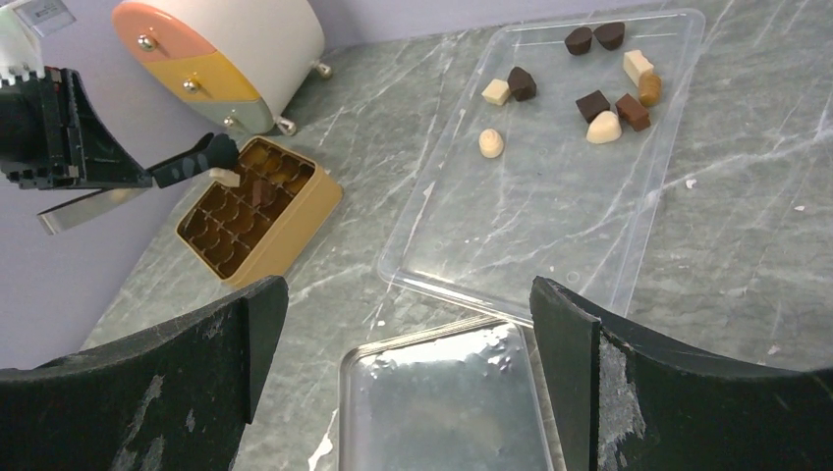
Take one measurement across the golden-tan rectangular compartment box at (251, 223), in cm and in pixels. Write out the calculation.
True span ≈ 18.0 cm
Edges: (212, 270), (306, 159)
Span in the image = √((306 - 212)² + (270 - 159)²) = 145 px
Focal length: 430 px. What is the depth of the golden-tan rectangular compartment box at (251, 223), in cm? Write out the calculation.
Distance from the camera = focal length · true span / span in the image = 430 · 18.0 / 145 = 53.4 cm
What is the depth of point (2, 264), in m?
0.583
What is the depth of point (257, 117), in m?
0.643
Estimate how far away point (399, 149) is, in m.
0.560
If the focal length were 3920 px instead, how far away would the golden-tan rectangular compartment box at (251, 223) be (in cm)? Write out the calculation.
Distance from the camera = focal length · true span / span in the image = 3920 · 18.0 / 145 = 486.6 cm
